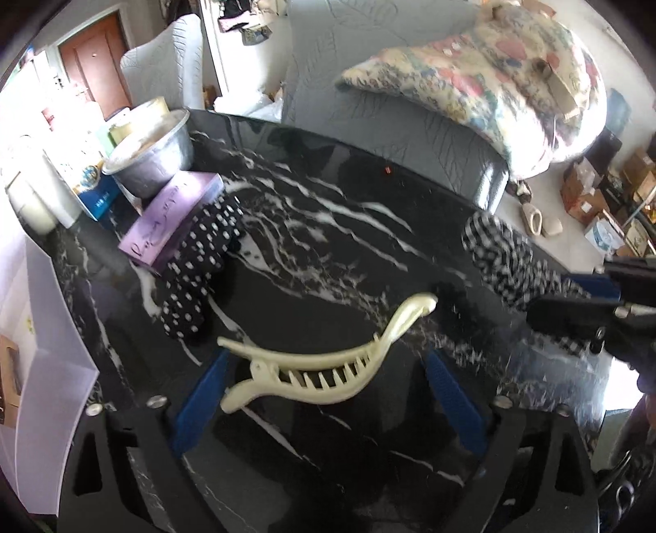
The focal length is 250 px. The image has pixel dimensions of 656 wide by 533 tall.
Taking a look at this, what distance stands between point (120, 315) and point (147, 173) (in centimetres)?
11.9

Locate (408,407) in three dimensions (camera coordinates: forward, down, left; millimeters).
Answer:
(109, 65, -41)

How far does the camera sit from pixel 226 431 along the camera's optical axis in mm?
104

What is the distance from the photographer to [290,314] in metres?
0.135

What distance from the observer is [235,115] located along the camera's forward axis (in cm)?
27.2

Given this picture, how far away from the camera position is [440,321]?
13.0 centimetres

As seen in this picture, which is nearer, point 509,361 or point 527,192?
point 509,361

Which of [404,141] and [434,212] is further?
[404,141]

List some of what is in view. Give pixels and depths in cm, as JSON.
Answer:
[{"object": "purple box", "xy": [172, 217], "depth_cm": 15.5}, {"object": "metal bowl", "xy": [152, 160], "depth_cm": 15.3}, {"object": "black marble table", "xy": [328, 213], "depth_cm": 17.0}]

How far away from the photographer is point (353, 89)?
0.308 meters

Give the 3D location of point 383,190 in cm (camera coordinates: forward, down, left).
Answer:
(18.1, -6.7, -4.3)

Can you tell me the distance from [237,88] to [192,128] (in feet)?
5.761

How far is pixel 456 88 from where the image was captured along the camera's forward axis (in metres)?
0.179

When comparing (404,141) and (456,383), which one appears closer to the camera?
(456,383)

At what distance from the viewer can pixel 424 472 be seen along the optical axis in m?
0.090

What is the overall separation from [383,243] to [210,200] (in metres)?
0.134

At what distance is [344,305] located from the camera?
0.449 feet

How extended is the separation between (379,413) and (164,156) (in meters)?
0.239
